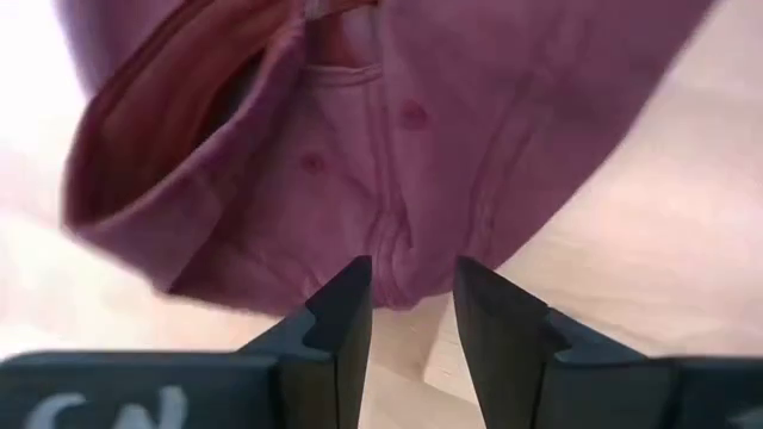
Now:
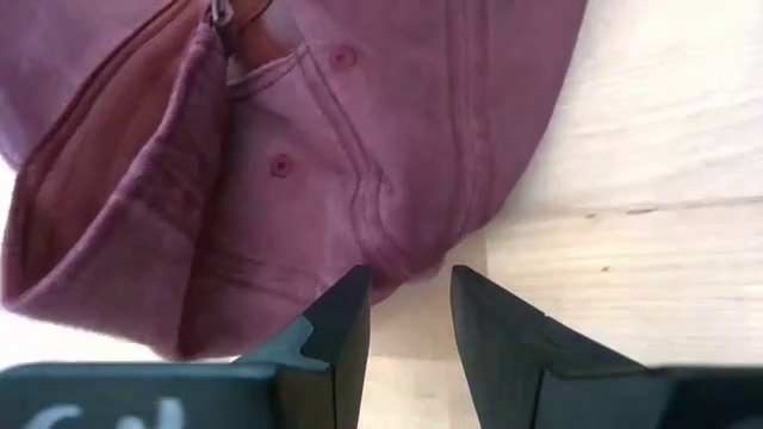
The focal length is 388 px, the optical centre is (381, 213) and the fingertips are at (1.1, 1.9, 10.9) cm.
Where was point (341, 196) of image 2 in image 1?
[360, 220]
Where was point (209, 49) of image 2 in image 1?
[297, 44]
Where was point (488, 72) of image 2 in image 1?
[512, 173]
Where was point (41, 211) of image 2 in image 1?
[103, 140]
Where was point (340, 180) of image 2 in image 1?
[362, 203]
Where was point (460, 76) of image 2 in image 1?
[491, 165]
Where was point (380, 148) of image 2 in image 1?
[413, 202]
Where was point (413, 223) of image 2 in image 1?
[416, 274]
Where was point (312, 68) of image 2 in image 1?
[376, 95]
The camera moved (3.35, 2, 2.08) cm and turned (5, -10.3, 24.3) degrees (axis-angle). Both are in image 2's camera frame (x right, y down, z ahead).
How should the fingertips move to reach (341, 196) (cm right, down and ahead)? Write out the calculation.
In image 1: (360, 220)
Lens distortion: small
With the camera's turn undone = (360, 220) rotated by (-5, 10.3, -24.3) degrees = (440, 247)
Disparity in x = 440 - 341 = 99 px
Pixels from centre = 440 - 381 = 59 px
Depth = (focal length × move right - pixels from centre × move ahead) / disparity = (388 × 3.35 - 59 × 2.08) / 99 = (1299.8 - 122.72) / 99 = 1177.08 / 99 = 11.9 cm
Right of the camera = (x - centre x) × depth / focal length = (341 - 381) × 11.9 / 388 = -1.2 cm
Down from the camera = (y - centre y) × depth / focal length = (196 - 213) × 11.9 / 388 = -0.5 cm
Offset = (right, down, depth) - fingertips = (-1.2, -0.5, 11.9) - (1.1, 1.9, 10.9) = (-2.3, -2.4, 1.0) cm
If I closed now, would that point be between the fingertips? no
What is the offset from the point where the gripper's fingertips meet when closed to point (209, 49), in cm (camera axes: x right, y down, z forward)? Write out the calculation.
In image 1: (297, 44)
Lens distortion: small
With the camera's turn undone = (297, 44) rotated by (-5, 10.3, -24.3) degrees = (317, 119)
Disparity in x = 317 - 209 = 108 px
Pixels from centre = 317 - 381 = -64 px
Depth = (focal length × move right - pixels from centre × move ahead) / disparity = (388 × 3.35 - (-64) × 2.08) / 108 = (1299.8 - (-133.12)) / 108 = 1432.92 / 108 = 13.3 cm
Right of the camera = (x - centre x) × depth / focal length = (209 - 381) × 13.3 / 388 = -5.9 cm
Down from the camera = (y - centre y) × depth / focal length = (49 - 213) × 13.3 / 388 = -5.6 cm
Offset = (right, down, depth) - fingertips = (-5.9, -5.6, 13.3) - (1.1, 1.9, 10.9) = (-7.0, -7.5, 2.4) cm
If I closed now, would that point be between the fingertips? no
